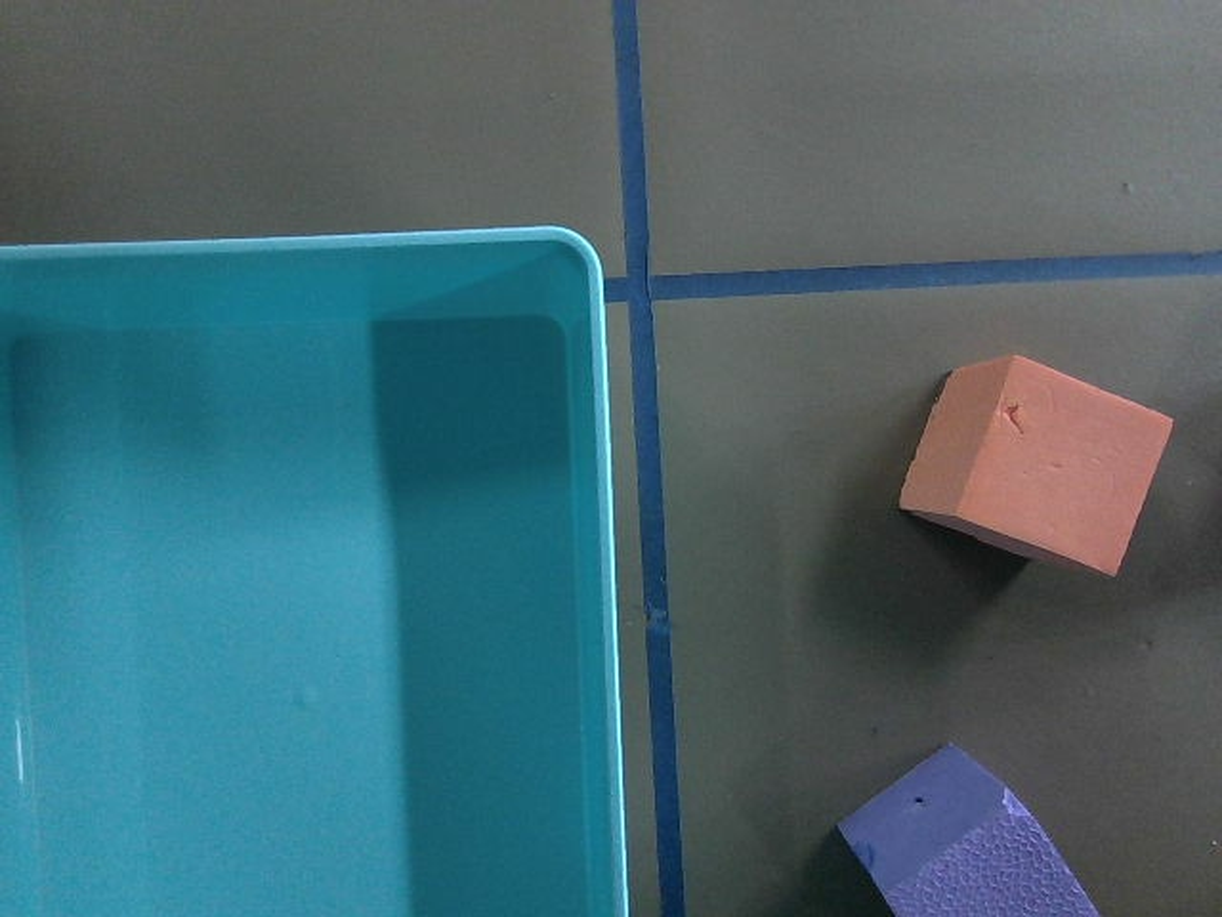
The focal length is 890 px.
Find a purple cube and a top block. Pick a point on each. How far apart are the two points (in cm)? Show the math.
Purple cube: at (948, 841), depth ≈ 32.2 cm
Top block: at (1037, 463), depth ≈ 31.4 cm
Difference across the image ≈ 14.0 cm
Depth difference = 32.2 - 31.4 = 0.8 cm
Total distance = √(difference across the image² + depth difference²) = √(14.0² + 0.8²) = 14.0 cm
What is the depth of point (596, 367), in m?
0.263
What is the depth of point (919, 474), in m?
0.358
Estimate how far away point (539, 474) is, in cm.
36.3
